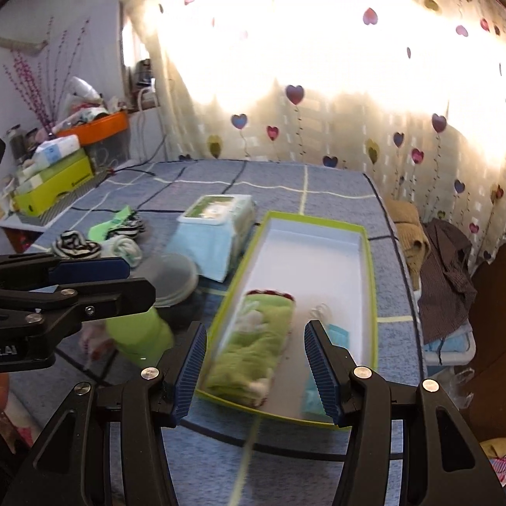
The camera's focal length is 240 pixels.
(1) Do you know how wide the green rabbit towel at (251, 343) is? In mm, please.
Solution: Around 51mm
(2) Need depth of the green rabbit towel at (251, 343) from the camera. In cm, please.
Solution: Around 20.5cm
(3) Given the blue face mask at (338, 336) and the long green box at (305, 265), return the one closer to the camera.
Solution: The blue face mask
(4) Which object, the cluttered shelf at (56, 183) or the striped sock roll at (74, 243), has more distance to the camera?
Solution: The cluttered shelf
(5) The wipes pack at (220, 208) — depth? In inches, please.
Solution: Around 12.1in
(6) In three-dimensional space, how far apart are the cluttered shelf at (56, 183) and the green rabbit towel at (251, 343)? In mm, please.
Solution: Around 764mm
